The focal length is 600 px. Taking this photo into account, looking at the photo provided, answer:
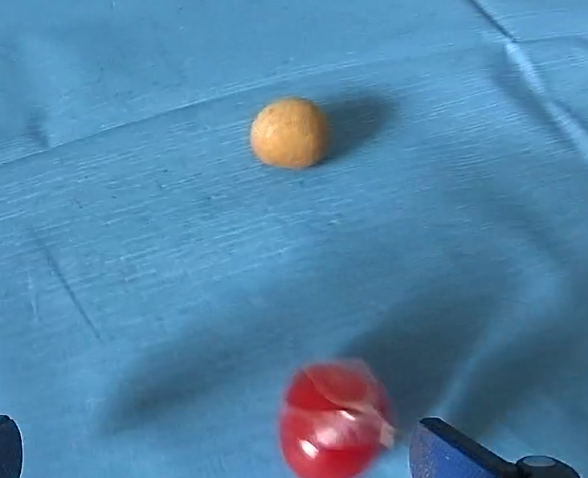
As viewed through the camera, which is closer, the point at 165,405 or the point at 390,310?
the point at 165,405

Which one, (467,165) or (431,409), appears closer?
(431,409)

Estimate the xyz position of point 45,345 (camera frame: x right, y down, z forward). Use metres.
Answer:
(-0.077, 0.033, 0.173)

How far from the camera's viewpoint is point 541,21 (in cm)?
28.7

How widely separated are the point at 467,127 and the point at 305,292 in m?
0.103

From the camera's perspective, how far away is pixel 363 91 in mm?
243

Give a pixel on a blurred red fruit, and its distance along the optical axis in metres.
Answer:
(336, 422), 0.141 metres

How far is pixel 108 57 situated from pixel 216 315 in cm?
14.1

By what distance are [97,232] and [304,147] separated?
3.06 inches

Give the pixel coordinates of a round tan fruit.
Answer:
(290,132)

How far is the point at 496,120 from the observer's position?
238 mm

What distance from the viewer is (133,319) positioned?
0.179 meters

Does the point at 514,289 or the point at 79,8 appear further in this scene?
the point at 79,8

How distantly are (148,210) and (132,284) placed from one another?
0.101 ft

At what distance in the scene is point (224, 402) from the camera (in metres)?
0.165

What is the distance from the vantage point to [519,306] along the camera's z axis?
0.188 m

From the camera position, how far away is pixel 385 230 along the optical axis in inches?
8.01

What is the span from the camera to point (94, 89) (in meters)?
0.241

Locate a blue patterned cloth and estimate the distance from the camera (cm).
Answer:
(157, 264), 19.2 cm

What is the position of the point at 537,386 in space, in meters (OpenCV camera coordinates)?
(0.077, 0.044, 0.172)
